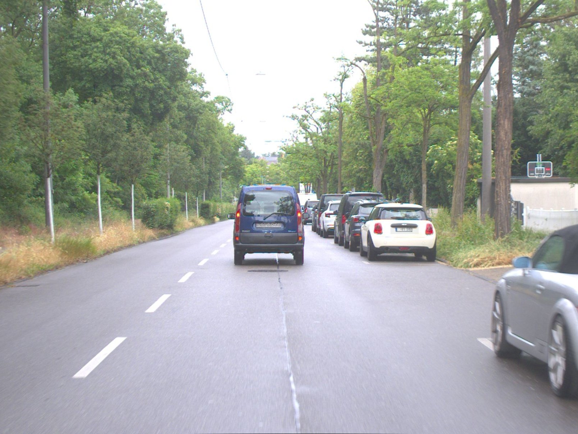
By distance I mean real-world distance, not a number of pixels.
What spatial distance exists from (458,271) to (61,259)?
30.6ft

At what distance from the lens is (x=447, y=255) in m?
31.7

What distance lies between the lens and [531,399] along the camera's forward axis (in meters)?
9.52

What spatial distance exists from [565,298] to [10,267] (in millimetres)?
15855

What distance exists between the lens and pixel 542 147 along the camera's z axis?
64649mm

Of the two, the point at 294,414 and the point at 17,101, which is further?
the point at 17,101

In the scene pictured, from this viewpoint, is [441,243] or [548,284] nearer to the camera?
[548,284]

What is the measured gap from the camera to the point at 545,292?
405 inches

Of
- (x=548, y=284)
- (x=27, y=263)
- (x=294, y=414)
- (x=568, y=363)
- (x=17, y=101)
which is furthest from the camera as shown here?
(x=27, y=263)

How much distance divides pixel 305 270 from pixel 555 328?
16017 millimetres

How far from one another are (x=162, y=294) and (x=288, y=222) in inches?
320

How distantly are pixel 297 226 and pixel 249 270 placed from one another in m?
2.22

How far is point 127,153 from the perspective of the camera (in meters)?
41.0

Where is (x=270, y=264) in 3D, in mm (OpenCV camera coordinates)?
(-432, 1068, 28129)

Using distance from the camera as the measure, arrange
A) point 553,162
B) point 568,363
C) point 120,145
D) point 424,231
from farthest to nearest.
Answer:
point 553,162 > point 120,145 > point 424,231 > point 568,363

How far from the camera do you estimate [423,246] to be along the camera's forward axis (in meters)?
30.6

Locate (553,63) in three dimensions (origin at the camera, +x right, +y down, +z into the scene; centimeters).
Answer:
(1420, -817, 6641)

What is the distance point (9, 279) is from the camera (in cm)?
2327

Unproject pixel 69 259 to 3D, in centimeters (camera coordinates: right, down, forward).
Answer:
(-526, 102, 2969)

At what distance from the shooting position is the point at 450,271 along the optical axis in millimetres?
26625

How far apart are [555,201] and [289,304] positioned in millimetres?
29604

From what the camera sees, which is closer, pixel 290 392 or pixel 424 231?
pixel 290 392

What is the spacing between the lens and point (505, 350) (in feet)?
38.5
